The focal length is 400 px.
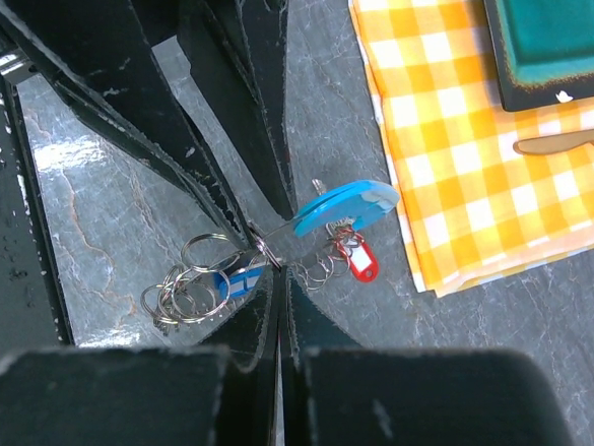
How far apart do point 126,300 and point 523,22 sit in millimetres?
411

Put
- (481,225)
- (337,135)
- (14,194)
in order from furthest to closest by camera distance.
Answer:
(481,225)
(337,135)
(14,194)

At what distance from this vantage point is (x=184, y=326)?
276 millimetres

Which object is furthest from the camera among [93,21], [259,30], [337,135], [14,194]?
[337,135]

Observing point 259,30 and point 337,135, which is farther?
point 337,135

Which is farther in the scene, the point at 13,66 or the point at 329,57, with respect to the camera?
the point at 329,57

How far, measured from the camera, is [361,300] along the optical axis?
0.318 m

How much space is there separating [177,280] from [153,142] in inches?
7.45

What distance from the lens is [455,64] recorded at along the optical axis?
348mm

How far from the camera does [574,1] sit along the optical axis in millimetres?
385

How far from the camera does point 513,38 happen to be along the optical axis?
35.8 cm

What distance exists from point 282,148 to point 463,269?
264mm

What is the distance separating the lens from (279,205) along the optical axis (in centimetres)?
15.1

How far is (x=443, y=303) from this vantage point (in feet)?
1.118

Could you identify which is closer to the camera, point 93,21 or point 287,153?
point 93,21

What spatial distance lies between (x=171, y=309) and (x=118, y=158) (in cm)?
11.0

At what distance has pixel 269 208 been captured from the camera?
29.9 centimetres

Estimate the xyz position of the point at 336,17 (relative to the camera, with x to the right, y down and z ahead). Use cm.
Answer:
(3.2, -16.7, 32.2)

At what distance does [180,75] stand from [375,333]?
0.247m

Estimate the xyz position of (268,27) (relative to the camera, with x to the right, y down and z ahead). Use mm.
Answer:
(-7, -49, 99)

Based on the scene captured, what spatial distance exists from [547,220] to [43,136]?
0.420 meters

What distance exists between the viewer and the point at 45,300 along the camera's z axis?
0.251 metres

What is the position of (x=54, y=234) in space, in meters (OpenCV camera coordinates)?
(-0.160, 0.007, 0.255)
